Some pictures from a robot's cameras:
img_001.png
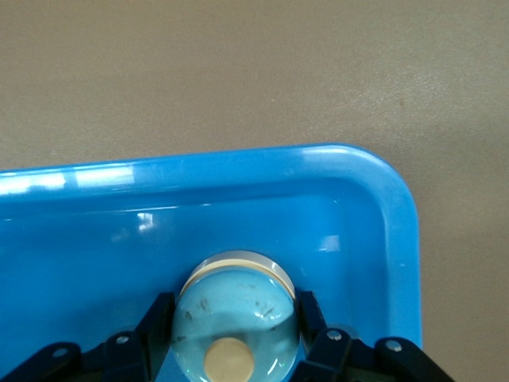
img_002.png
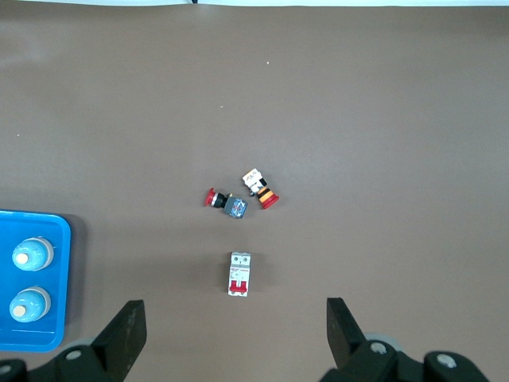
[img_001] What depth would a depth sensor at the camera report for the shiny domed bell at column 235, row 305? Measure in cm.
It's about 12.6 centimeters away.
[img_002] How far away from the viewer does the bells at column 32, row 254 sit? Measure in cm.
About 57.0 centimeters from the camera.
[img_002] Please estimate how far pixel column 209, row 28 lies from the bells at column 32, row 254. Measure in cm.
Around 55.3 centimeters.
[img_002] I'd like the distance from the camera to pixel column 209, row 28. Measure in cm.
The camera is 61.2 centimeters from pixel column 209, row 28.
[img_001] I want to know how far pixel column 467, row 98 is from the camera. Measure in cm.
Pixel column 467, row 98 sits about 15.2 centimeters away.
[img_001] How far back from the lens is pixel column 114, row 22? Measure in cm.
Depth: 15.4 centimeters.
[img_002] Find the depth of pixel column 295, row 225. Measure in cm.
62.2 centimeters or so.
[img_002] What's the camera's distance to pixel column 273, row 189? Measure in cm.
The depth is 62.0 centimeters.
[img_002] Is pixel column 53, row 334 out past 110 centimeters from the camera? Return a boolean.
false
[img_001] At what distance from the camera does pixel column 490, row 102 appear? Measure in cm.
15.2 centimeters.
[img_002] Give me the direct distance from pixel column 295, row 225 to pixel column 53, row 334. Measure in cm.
~52.4 centimeters
